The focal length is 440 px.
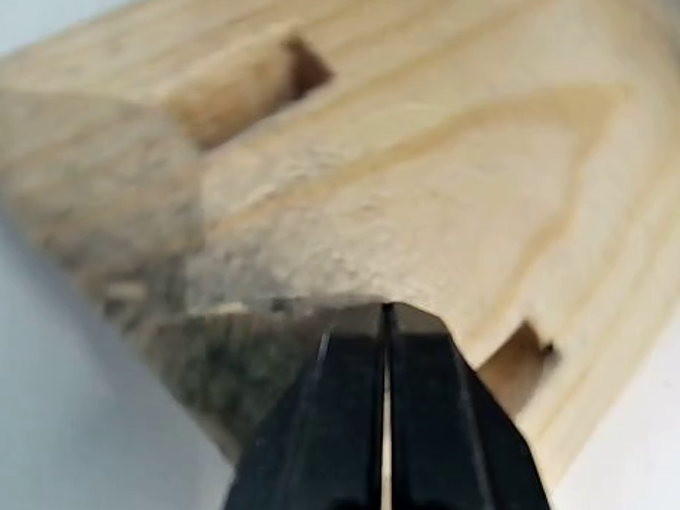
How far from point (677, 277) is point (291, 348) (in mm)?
120

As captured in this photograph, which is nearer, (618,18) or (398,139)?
(398,139)

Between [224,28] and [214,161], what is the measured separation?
0.105ft

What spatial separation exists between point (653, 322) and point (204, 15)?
5.61 inches

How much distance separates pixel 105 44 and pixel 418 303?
8.7cm

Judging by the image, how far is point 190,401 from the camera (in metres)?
0.085

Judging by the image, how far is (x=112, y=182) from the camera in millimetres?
94

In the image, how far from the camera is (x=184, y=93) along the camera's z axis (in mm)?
103

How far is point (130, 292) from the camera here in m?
0.089

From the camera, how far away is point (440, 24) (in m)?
0.127

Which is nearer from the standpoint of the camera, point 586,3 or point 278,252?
point 278,252

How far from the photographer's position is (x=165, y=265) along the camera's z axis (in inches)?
3.61

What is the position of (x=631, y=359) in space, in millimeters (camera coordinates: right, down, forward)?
(82, 29, 117)

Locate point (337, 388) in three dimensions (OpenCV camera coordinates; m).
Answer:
(0.000, 0.020, 0.064)

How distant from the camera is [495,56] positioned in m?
0.129

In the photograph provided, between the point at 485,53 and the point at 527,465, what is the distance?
0.112 metres

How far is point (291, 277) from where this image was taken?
9.7 centimetres

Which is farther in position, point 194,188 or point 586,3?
point 586,3

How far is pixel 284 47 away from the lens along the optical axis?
0.374 ft

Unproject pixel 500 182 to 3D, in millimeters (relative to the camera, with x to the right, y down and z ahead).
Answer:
(43, -19, 117)

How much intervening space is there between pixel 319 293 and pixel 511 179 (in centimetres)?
6.2
